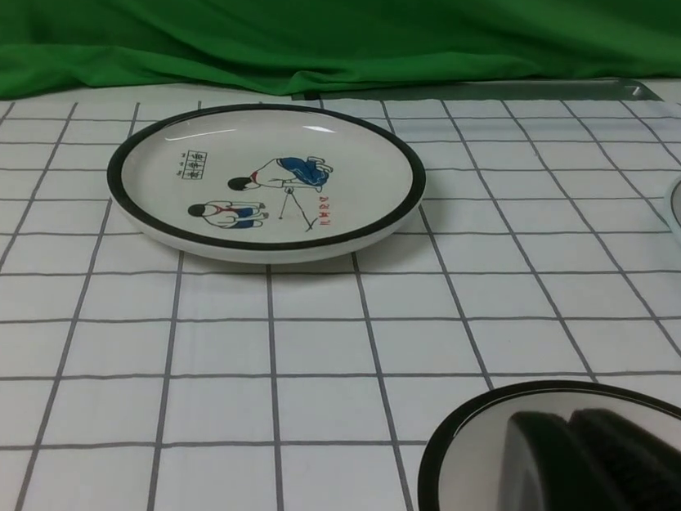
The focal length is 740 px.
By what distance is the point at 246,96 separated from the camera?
23.19 inches

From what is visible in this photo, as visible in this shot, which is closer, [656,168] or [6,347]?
[6,347]

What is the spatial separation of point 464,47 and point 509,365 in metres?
0.36

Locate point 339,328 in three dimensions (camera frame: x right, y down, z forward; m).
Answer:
(0.000, 0.035, 0.355)

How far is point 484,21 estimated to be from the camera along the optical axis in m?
0.62

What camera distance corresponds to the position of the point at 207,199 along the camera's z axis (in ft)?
1.44

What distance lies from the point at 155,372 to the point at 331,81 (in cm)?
34.5

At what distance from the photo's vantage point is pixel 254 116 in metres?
0.51

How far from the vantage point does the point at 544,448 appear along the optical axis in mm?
103

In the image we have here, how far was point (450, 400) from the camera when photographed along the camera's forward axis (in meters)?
0.32

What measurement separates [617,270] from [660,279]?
0.02m

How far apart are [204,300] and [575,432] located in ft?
0.90

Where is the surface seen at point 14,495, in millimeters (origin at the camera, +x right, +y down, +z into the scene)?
(-120, 88, 261)

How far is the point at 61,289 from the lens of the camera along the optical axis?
36.4 centimetres

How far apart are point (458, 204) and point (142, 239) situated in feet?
0.63

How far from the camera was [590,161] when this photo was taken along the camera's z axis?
523mm

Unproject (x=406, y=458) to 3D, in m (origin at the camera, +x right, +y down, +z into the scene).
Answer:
(0.026, 0.080, 0.291)

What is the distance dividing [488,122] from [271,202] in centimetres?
20.9

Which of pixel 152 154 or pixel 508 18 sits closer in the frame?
pixel 152 154

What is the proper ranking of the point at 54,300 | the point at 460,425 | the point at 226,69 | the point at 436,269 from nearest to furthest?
the point at 460,425 < the point at 54,300 < the point at 436,269 < the point at 226,69

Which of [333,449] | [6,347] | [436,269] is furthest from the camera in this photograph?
[436,269]

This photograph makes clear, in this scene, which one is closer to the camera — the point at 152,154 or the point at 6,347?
the point at 6,347

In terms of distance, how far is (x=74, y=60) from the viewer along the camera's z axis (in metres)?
0.57
